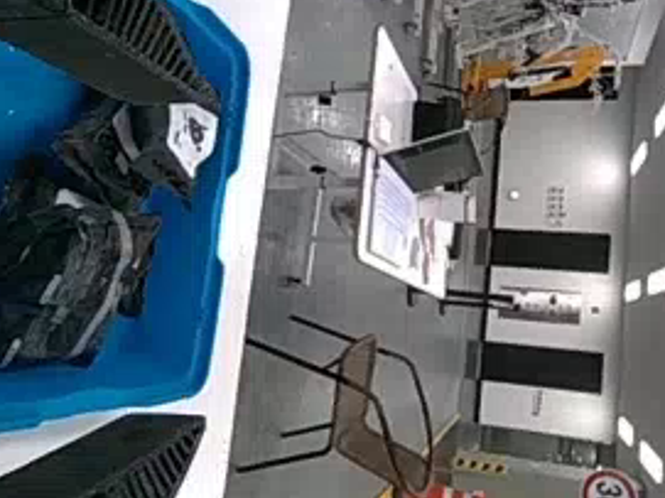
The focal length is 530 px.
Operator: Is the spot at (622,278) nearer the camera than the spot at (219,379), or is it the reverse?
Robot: the spot at (219,379)
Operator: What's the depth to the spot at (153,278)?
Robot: 1.6 feet
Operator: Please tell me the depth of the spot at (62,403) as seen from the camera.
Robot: 1.2 feet
